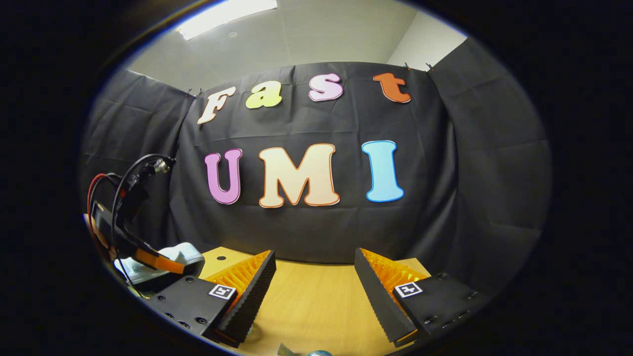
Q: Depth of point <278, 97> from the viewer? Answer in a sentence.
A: Point <278, 97> lies at roughly 32.2 in from the camera.
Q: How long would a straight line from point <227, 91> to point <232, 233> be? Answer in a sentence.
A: Point <227, 91> and point <232, 233> sit about 44.7 in from each other.
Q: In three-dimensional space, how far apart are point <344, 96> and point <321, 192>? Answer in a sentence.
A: The actual distance between point <344, 96> and point <321, 192> is close to 24.9 in.
